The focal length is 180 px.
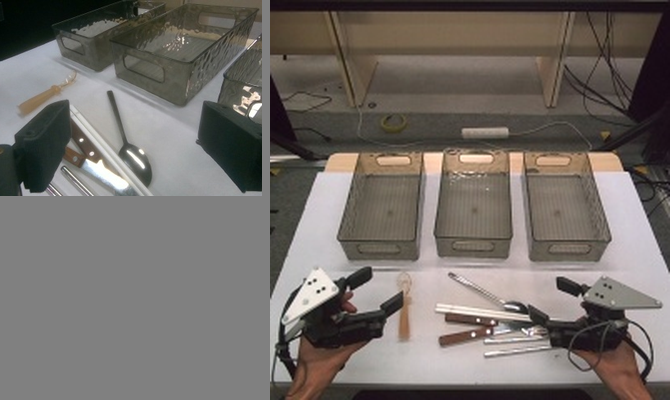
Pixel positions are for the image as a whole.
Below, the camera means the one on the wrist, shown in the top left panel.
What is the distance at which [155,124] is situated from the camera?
253 millimetres

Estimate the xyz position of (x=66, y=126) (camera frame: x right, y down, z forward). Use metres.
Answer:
(-0.032, 0.014, 0.088)

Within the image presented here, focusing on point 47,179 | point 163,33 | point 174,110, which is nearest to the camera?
point 47,179

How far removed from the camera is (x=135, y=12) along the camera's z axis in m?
0.546

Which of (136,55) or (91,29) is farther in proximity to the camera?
(91,29)

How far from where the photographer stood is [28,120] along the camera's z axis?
0.275 metres

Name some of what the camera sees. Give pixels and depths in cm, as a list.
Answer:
- metal spoon (136, 161): 20.1 cm

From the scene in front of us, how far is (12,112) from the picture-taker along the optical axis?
0.295m

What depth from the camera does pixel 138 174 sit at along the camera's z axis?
0.192 m

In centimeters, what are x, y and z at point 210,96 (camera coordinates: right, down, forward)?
(12.6, -0.3, 29.1)

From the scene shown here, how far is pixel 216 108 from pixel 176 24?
1.347ft

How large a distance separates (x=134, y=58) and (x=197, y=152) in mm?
166

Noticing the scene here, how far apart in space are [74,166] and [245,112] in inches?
8.03

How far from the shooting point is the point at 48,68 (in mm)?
407

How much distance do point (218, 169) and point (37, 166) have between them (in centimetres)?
19.4

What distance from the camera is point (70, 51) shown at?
402 mm

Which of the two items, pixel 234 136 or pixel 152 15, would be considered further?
pixel 152 15

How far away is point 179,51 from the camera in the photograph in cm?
40.9
